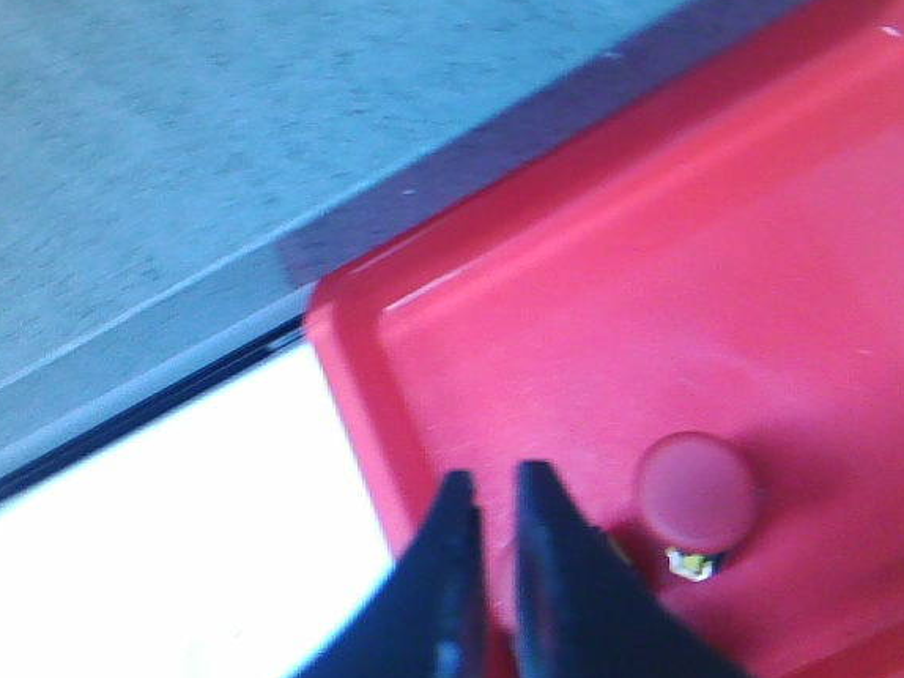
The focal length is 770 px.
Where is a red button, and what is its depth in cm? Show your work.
Position in the image: (700, 489)
Opposite edges: (677, 547), (719, 442)
Size in pixels = √((719 - 677)² + (547 - 442)²) = 113 px
Actual size ≈ 3.5 cm
Depth = focal length · actual size / size in pixels = 770 · 3.5 / 113 = 23.8 cm
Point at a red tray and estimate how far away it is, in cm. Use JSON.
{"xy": [873, 208], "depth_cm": 33.1}
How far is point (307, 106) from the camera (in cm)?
31.8
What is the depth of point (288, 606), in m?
0.349
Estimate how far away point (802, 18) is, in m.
0.322
